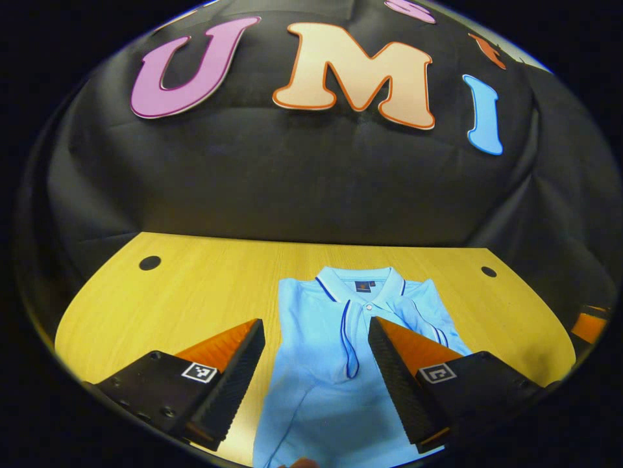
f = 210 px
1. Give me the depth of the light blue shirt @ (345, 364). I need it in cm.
19.1 cm
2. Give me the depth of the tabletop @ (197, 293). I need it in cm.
28.1 cm
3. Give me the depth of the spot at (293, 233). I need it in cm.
43.8 cm
